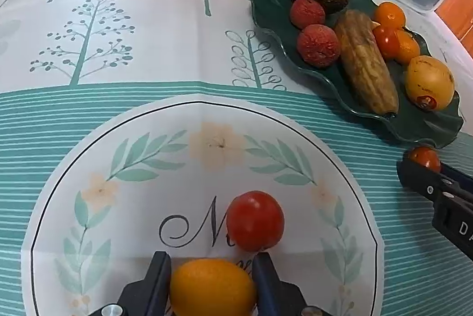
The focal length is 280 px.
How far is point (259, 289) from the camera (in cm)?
10.2
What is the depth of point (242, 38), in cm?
19.9
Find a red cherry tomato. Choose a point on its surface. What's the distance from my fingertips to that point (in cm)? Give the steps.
Where the fingertips would meet: at (206, 262), depth: about 13.1 cm
Red cherry tomato: at (254, 216), depth: about 12.0 cm
Forward = object depth - fingertip depth = 12.0 - 13.1 = -1.1 cm
Right of the fingertips: about 2.1 cm
Down from the fingertips: about -2.4 cm
Total distance = sqrt(forward^2 + right^2 + down^2) = sqrt((-1.1)^2 + 2.1^2 + (-2.4)^2) = 3.4 cm
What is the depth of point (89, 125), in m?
0.15
